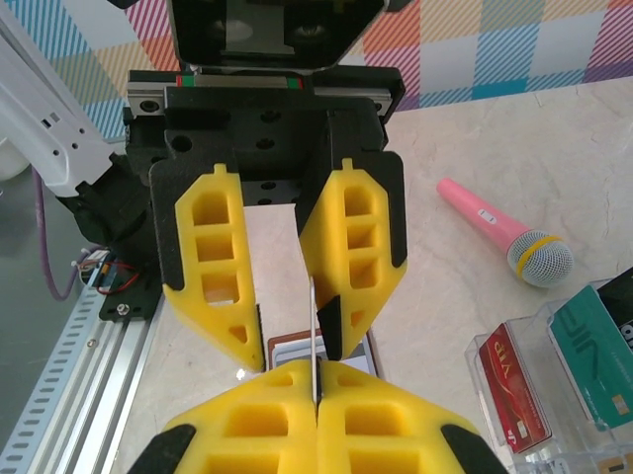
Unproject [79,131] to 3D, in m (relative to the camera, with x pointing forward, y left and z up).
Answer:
(0.385, 0.232, 0.107)

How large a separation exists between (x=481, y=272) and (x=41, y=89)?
1.531ft

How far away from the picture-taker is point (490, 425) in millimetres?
315

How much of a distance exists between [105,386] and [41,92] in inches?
11.85

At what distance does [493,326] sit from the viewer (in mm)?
369

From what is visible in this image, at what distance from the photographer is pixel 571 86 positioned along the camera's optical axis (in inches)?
22.69

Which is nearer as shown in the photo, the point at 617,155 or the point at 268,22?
the point at 268,22

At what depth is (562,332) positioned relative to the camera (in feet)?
0.972

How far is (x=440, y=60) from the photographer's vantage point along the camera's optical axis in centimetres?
62.0

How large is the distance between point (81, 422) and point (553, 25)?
2.628ft

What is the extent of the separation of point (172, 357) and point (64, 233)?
0.313 m

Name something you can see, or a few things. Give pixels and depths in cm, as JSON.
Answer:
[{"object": "red card", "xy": [514, 390], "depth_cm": 29.6}, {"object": "teal card", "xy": [593, 359], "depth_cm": 26.9}]

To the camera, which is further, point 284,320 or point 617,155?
point 617,155

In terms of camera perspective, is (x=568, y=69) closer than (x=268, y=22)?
No

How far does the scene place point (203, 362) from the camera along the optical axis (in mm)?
406

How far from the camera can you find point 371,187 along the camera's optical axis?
0.421 ft

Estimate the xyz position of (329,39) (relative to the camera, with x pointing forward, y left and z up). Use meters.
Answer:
(0.099, -0.005, 0.051)

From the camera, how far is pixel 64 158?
373 mm
